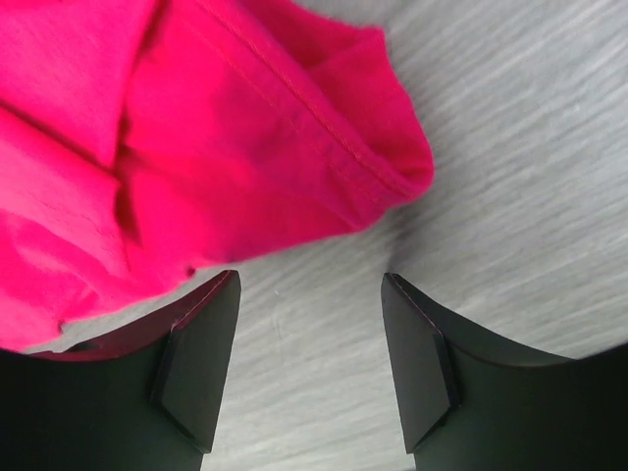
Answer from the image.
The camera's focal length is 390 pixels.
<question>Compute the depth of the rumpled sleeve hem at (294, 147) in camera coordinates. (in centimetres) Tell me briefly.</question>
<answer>The camera is separated from the rumpled sleeve hem at (294, 147) by 13.2 cm.</answer>
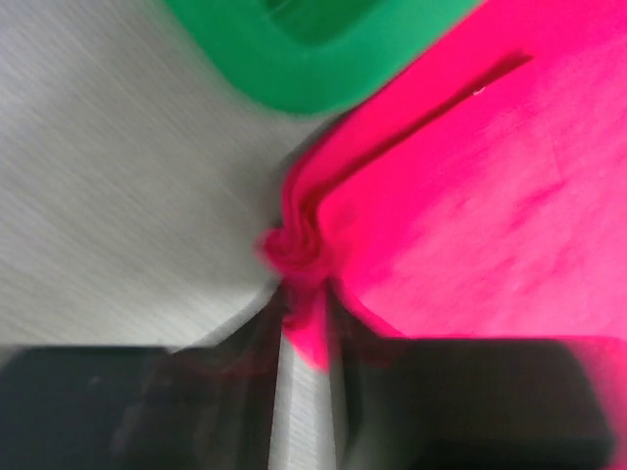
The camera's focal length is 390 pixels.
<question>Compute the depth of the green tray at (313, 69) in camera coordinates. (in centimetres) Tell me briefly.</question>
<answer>The camera is separated from the green tray at (313, 69) by 6.0 cm.</answer>
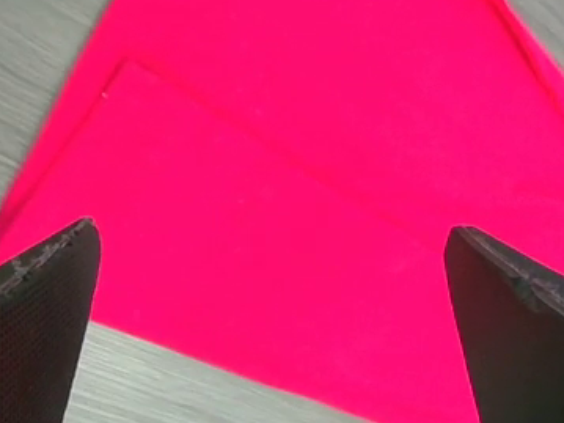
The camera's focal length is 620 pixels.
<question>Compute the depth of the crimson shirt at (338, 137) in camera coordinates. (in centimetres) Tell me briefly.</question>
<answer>The camera is separated from the crimson shirt at (338, 137) by 39.4 cm.</answer>
